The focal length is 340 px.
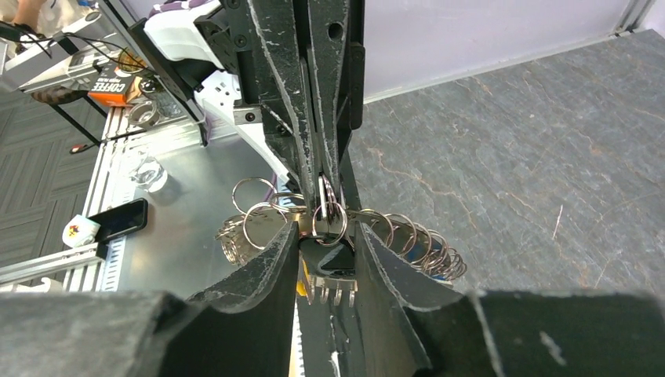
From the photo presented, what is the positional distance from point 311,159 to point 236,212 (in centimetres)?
57.5

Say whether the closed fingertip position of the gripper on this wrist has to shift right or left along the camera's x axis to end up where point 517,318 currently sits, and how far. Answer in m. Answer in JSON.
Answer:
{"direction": "right", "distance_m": 0.020}

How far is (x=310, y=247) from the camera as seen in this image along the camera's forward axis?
5.66 inches

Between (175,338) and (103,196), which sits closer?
(175,338)

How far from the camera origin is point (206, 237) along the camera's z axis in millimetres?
668

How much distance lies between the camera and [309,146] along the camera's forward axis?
0.474 feet

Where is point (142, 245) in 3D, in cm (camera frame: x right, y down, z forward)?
(-38.7, 11.5, 68.8)

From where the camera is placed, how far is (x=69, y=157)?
2104mm

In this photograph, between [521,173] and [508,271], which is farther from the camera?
[521,173]

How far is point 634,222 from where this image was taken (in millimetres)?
533

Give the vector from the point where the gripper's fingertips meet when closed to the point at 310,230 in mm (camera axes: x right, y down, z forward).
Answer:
(-7, 0, -8)

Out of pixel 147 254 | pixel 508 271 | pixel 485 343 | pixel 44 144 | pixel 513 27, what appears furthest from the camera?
pixel 44 144

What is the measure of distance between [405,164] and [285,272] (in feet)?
1.969

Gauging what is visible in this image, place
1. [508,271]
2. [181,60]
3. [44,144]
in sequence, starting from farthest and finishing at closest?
[44,144] > [508,271] > [181,60]

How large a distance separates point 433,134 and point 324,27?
1.924ft

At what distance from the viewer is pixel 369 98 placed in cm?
78.1

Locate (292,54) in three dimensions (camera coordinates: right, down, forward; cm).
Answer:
(-1.7, -6.0, 15.0)

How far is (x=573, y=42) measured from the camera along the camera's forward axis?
2.544 feet

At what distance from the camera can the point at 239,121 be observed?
0.681 ft

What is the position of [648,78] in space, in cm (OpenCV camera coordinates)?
(63.0, -21.8, 66.4)

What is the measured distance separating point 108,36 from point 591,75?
0.941 m

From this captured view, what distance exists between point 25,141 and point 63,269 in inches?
89.05

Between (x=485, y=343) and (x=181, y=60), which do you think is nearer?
(x=485, y=343)

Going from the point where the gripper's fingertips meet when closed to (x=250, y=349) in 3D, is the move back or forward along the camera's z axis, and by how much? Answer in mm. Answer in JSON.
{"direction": "back", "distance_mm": 95}

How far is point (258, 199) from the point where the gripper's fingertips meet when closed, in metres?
0.562

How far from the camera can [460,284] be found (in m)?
0.537

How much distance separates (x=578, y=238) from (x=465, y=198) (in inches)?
7.14
